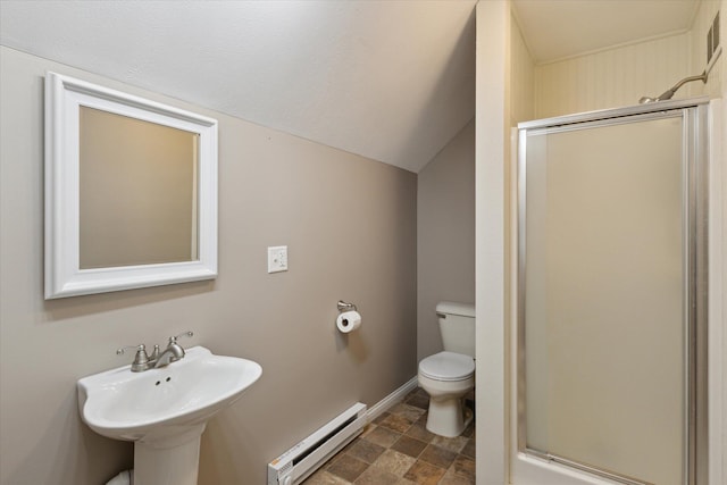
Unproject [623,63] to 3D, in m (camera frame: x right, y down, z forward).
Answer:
(1.62, -1.12, 2.20)

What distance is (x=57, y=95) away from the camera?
1.03 meters

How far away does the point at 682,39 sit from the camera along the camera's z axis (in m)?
2.04

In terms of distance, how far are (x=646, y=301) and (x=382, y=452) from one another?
5.24 ft

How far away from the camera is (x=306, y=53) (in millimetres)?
1551

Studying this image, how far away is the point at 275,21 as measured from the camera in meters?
1.38

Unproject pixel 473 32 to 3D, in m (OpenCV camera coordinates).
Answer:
(0.61, -1.16, 1.96)

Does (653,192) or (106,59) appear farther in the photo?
(653,192)

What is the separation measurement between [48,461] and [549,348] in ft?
6.45

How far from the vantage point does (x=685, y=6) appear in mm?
1808

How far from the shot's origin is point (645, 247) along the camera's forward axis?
5.06 feet

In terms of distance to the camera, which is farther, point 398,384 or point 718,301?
point 398,384

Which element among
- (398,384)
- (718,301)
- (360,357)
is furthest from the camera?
(398,384)

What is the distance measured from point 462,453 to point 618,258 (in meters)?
1.40

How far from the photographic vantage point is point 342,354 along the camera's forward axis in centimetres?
223

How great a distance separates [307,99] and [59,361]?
1.40 meters

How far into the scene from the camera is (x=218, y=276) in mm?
1509

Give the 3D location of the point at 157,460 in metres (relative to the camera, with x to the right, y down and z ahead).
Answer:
(-0.65, 0.69, 1.11)

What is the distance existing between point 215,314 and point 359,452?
4.18 feet

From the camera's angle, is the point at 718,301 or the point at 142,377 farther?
the point at 718,301

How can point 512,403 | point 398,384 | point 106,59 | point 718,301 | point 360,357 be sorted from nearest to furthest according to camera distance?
1. point 106,59
2. point 718,301
3. point 512,403
4. point 360,357
5. point 398,384

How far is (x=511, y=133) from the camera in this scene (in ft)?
5.84

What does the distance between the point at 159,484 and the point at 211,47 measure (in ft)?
4.93
